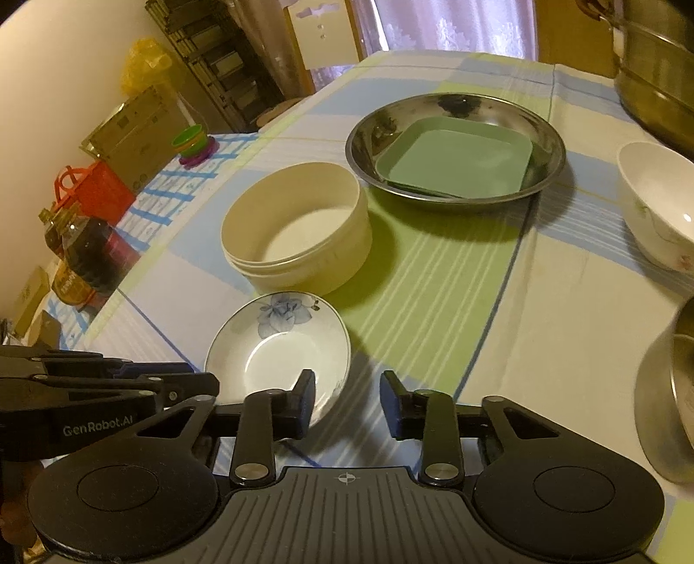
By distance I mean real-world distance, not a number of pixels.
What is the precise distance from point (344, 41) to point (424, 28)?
1.370 feet

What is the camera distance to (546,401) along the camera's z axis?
0.155m

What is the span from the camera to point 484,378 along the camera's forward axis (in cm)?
17.6

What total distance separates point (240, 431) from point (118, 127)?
1604 mm

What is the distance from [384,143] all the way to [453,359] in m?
0.238

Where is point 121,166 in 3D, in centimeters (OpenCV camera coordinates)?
(-103.2, -60.8, 114.7)

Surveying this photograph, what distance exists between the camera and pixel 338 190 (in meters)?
0.271

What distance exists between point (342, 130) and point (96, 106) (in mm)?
1814

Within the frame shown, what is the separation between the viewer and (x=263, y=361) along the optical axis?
0.725 ft

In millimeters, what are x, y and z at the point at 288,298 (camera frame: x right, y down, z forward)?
(-39, 1, 227)

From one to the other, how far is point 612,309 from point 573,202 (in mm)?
109

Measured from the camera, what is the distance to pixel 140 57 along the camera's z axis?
1150 millimetres

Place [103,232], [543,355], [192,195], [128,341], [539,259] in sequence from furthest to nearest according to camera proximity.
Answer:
[192,195] → [103,232] → [128,341] → [539,259] → [543,355]

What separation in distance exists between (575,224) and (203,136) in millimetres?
1353

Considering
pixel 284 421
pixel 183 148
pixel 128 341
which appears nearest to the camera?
pixel 284 421

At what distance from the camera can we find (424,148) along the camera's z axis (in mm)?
314

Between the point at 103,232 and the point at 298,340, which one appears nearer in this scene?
the point at 298,340

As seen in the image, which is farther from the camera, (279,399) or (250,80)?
(250,80)

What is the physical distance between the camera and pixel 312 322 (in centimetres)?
22.0

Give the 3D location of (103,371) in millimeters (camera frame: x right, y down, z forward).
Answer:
(-142, 43, 148)

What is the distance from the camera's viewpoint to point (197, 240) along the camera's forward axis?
337 millimetres

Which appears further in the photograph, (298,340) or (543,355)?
(298,340)

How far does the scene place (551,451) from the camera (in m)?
0.056
